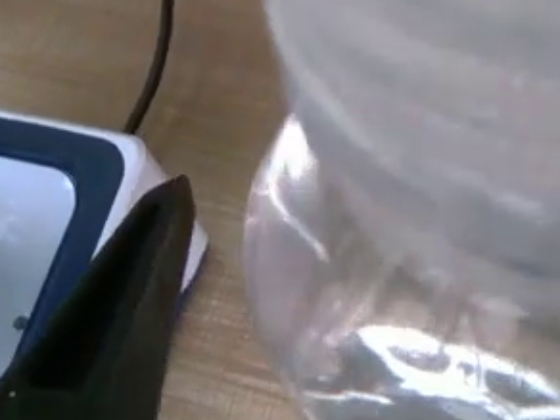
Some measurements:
the counter near column 0, row 16 → point column 165, row 104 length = 106 millimeters
point column 14, row 229 → point column 192, row 27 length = 161 millimeters
point column 131, row 188 → point column 223, row 376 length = 78 millimeters
point column 23, row 208 → point column 169, row 16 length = 157 millimeters
distance camera to the counter near column 0, row 16 = 323 millimeters
point column 23, row 208 depth value = 183 millimeters
